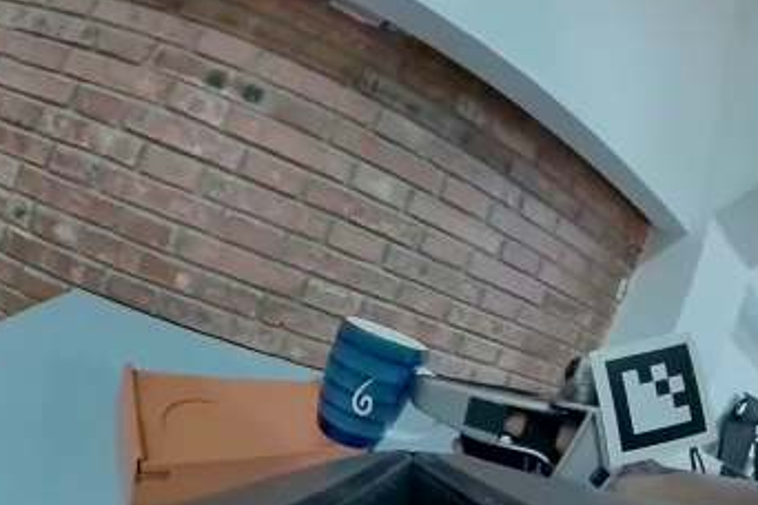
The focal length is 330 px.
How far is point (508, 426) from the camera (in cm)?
20.0
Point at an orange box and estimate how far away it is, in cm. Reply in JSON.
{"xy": [198, 437], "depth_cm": 23.7}
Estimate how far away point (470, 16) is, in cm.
45.6
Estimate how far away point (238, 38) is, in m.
0.474
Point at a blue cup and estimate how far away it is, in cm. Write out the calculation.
Pixel: (375, 362)
Edges: (327, 371), (405, 402)
Size in the image = sqrt((405 - 327)^2 + (402 - 371)^2) = 84 px
True size: about 6.3 cm
Distance = focal length * true size / size in the image = 330 * 6.3 / 84 = 24.8 cm
